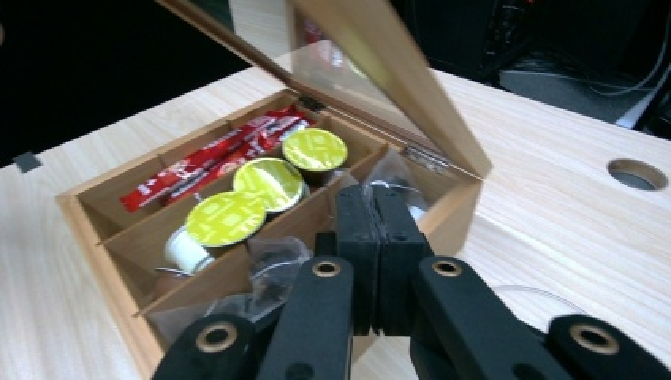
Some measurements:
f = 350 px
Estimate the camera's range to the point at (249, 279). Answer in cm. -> About 23.1 centimeters.
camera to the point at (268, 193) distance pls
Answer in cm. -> 25.8 centimeters from the camera.
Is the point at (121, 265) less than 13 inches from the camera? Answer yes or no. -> yes
